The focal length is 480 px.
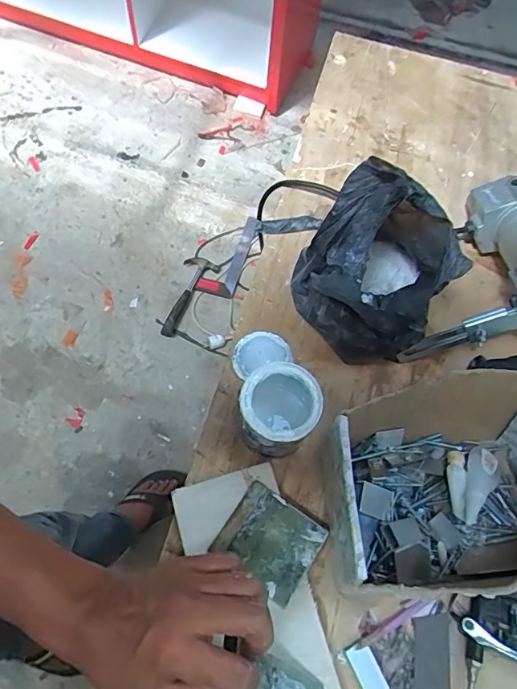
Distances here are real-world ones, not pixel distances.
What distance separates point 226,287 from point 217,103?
67.6cm

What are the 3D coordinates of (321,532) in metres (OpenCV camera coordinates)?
(0.056, 0.167, 0.431)

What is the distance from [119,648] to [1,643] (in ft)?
2.644

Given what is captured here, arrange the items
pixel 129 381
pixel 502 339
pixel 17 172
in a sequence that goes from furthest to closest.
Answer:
1. pixel 17 172
2. pixel 129 381
3. pixel 502 339

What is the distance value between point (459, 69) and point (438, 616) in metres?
0.723

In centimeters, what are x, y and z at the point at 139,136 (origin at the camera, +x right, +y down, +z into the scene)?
(-39.5, -69.0, 160.6)

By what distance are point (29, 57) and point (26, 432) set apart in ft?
4.217

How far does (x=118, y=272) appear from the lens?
1.431 m

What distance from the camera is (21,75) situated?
1605mm

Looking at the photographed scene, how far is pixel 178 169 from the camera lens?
161.5 centimetres

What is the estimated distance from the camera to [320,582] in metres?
0.432

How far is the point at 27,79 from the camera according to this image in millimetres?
1613

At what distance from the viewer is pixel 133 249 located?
4.788 feet

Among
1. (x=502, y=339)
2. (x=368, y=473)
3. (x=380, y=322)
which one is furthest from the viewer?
(x=502, y=339)

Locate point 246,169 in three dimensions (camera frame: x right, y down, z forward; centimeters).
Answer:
(-4.1, -57.6, 159.8)

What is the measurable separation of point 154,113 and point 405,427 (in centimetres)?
150.9

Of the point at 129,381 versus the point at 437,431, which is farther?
the point at 129,381

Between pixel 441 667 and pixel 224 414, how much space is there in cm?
28.5

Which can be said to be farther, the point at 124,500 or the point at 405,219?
the point at 124,500

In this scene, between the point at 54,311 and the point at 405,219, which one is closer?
the point at 405,219

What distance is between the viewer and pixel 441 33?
1.948m

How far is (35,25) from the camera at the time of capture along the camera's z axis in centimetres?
168.7

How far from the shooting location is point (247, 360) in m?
0.505
